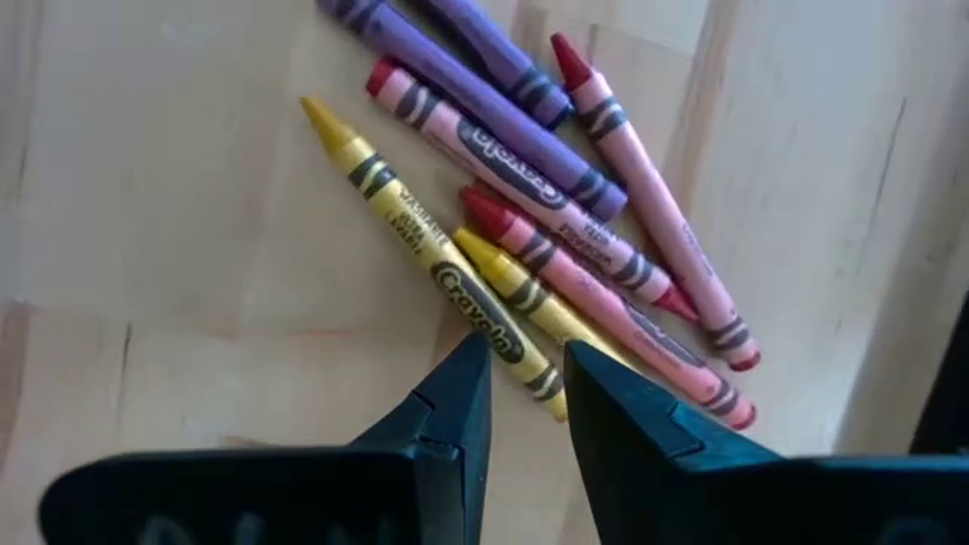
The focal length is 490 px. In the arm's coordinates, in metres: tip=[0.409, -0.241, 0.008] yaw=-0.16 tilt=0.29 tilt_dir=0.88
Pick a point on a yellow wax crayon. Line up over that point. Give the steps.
Yellow wax crayon: pixel (523, 294)
Where the gripper would land: (533, 348)
Offset right in the image ≈ -0.003 m
Offset up in the image ≈ 0.014 m
Image right, in the arm's axes = (cos(yaw), sin(yaw)) = (cos(-0.16), sin(-0.16)) = (0.987, -0.159)
Image up, in the arm's axes = (-sin(yaw), cos(yaw)) = (0.159, 0.987)
Move = offset right · image right + offset up · image up = -0.003 · (0.987, -0.159) + 0.014 · (0.159, 0.987) = (-0.001, 0.014) m
Goal = tip + move = (0.409, -0.241) + (-0.001, 0.014) = (0.408, -0.227) m
Length of the move = √((-0.001)² + 0.014²) = 0.014 m
Lined up already (within 0.02 m)? 0.014 < 0.02, so yes
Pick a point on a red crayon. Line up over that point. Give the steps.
Red crayon: pixel (603, 118)
Where the gripper would land: (533, 348)
Offset right in the image ≈ 0.016 m
Offset up in the image ≈ 0.053 m
Image right, in the arm's axes = (cos(yaw), sin(yaw)) = (cos(-0.16), sin(-0.16)) = (0.987, -0.159)
Image up, in the arm's axes = (-sin(yaw), cos(yaw)) = (0.159, 0.987)
Move = offset right · image right + offset up · image up = 0.016 · (0.987, -0.159) + 0.053 · (0.159, 0.987) = (0.024, 0.050) m
Goal = tip + move = (0.409, -0.241) + (0.024, 0.050) = (0.433, -0.191) m
Length of the move = √(0.024² + 0.050²) = 0.055 m
Lined up already (within 0.02 m)? 0.055 ≥ 0.02, so no
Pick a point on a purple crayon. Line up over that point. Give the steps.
Purple crayon: pixel (489, 47)
Where the gripper would land: (533, 348)
Offset right in the image ≈ -0.011 m
Offset up in the image ≈ 0.067 m
Image right, in the arm's axes = (cos(yaw), sin(yaw)) = (cos(-0.16), sin(-0.16)) = (0.987, -0.159)
Image up, in the arm's axes = (-sin(yaw), cos(yaw)) = (0.159, 0.987)
Move = offset right · image right + offset up · image up = -0.011 · (0.987, -0.159) + 0.067 · (0.159, 0.987) = (0.000, 0.068) m
Goal = tip + move = (0.409, -0.241) + (0.000, 0.068) = (0.409, -0.173) m
Length of the move = √(0.000² + 0.068²) = 0.068 m
Lined up already (within 0.02 m)? 0.068 ≥ 0.02, so no
